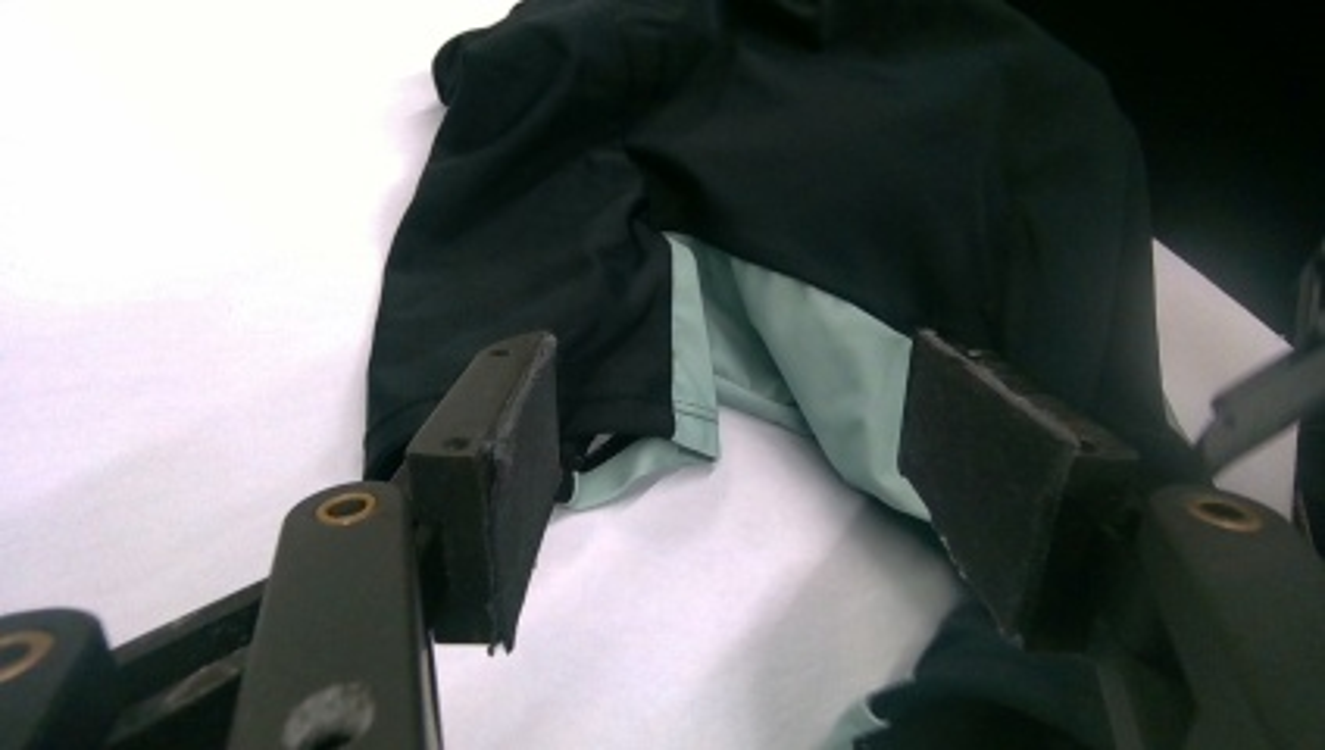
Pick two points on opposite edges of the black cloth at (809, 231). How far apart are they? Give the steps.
Actual size ~ 26.3 cm
Endpoints: (393, 240), (1149, 225)
Apparent size = sqrt((1149 - 393)**2 + (240 - 225)**2) = 756 px
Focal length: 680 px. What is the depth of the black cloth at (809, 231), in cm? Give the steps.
Depth = focal length * actual size / apparent size = 680 * 26.3 / 756 = 23.7 cm
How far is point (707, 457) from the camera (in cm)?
22.1
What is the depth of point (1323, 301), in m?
0.169
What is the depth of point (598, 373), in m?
0.205
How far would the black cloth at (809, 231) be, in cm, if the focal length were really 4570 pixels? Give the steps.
Depth = focal length * actual size / apparent size = 4570 * 26.3 / 756 = 159.0 cm
